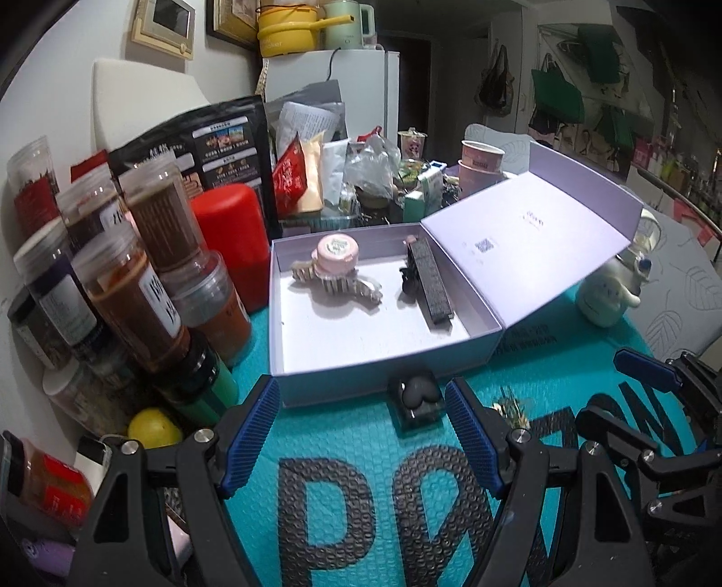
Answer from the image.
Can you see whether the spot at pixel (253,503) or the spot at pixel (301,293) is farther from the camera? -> The spot at pixel (301,293) is farther.
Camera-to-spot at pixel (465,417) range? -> 9.1 cm from the camera.
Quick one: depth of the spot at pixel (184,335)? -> 20.6 cm from the camera.
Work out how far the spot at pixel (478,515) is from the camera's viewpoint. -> Estimated at 16.7 cm.
